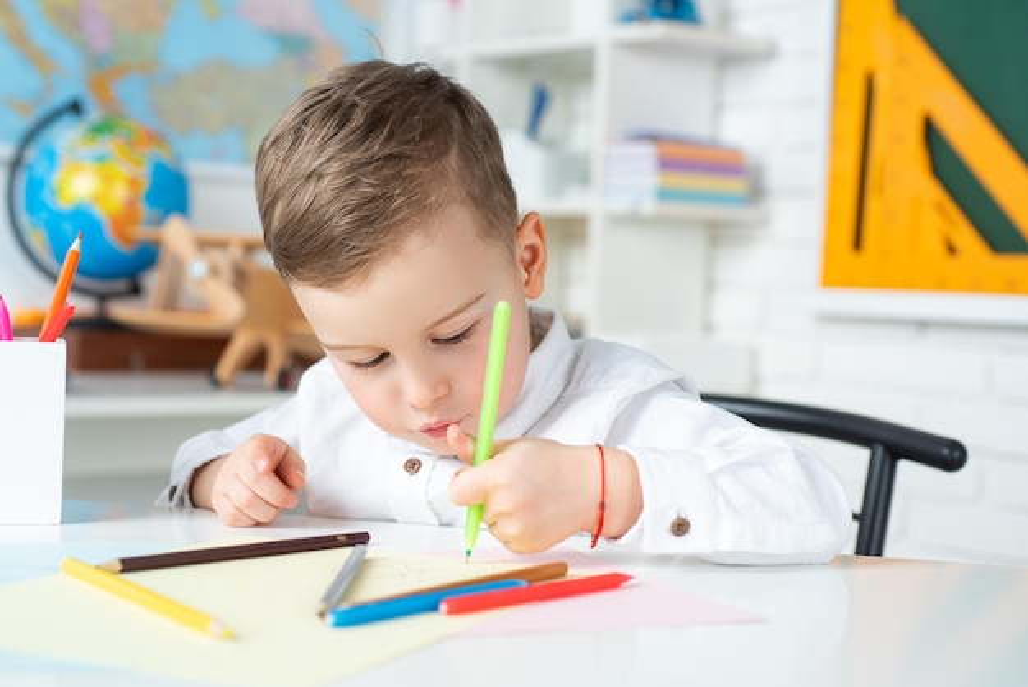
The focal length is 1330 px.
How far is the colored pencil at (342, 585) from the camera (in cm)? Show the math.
Opposite edges: (366, 544), (319, 617)
Physical size across the line of sight ≈ 4.6 cm
Apparent size = √((366 − 319)² + (617 − 544)²) = 87 px
Depth = focal length × physical size ÷ apparent size = 1330 × 4.6 ÷ 87 = 70.3 cm
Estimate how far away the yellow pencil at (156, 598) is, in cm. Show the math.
Opposite edges: (62, 561), (233, 636)
Physical size across the line of sight ≈ 9.3 cm
Apparent size = √((233 − 62)² + (636 − 561)²) = 187 px
Depth = focal length × physical size ÷ apparent size = 1330 × 9.3 ÷ 187 = 66.1 cm
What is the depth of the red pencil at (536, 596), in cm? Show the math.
Opposite edges: (440, 608), (631, 577)
Physical size across the line of sight ≈ 10.1 cm
Apparent size = √((631 − 440)² + (608 − 577)²) = 193 px
Depth = focal length × physical size ÷ apparent size = 1330 × 10.1 ÷ 193 = 69.6 cm
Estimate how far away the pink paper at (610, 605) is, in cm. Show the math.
Opposite edges: (457, 632), (761, 618)
Physical size across the line of sight ≈ 15.6 cm
Apparent size = √((761 − 457)² + (632 − 618)²) = 304 px
Depth = focal length × physical size ÷ apparent size = 1330 × 15.6 ÷ 304 = 68.2 cm
